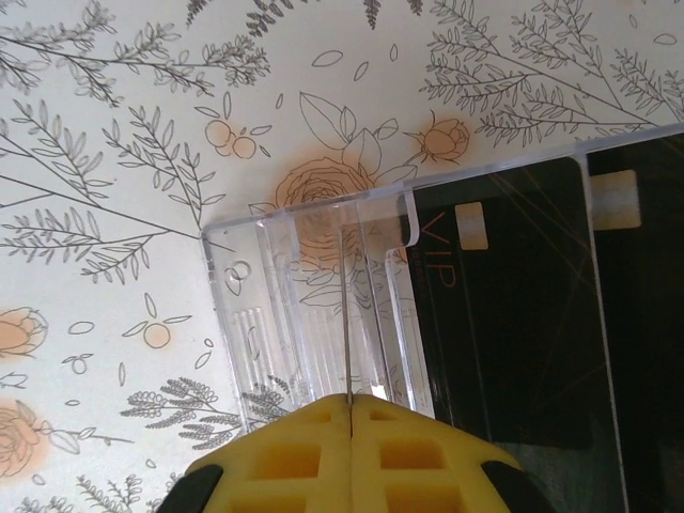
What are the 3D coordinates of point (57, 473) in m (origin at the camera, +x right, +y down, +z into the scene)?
(-0.104, 0.079, 0.149)

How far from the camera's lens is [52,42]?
139 millimetres

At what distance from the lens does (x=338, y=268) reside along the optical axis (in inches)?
6.37

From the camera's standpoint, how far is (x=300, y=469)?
73 millimetres

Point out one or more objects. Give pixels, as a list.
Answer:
- credit card (513, 310)
- clear plastic tray (278, 309)

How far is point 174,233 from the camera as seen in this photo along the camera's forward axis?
0.151 metres

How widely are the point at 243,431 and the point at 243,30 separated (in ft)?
0.491

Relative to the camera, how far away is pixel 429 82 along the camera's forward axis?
16.5cm

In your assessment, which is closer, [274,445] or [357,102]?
[274,445]

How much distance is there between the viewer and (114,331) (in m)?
0.149

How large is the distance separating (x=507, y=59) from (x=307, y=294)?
0.413 feet

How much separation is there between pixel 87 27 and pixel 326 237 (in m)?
0.109

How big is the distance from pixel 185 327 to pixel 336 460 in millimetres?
106

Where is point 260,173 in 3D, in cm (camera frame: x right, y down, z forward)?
(-3.1, -3.1, 15.5)

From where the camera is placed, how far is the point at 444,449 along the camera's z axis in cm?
6.9

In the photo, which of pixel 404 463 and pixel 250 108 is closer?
pixel 404 463

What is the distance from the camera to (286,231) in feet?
0.518
